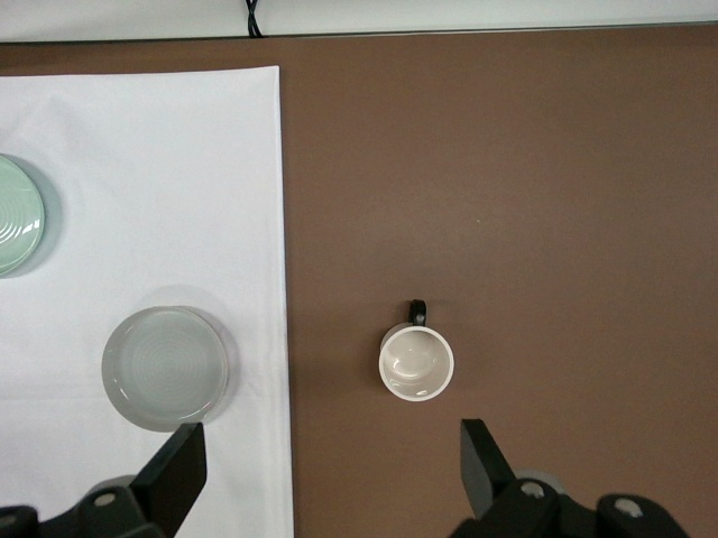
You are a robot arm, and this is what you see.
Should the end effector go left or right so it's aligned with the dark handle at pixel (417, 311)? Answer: right
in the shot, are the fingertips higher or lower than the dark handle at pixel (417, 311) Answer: lower
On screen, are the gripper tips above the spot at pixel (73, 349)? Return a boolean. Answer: false
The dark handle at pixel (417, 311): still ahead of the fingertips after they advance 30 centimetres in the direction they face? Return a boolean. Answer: true
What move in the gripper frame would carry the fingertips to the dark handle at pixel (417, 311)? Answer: right 9.3 centimetres, down 4.7 centimetres, forward 43.8 centimetres
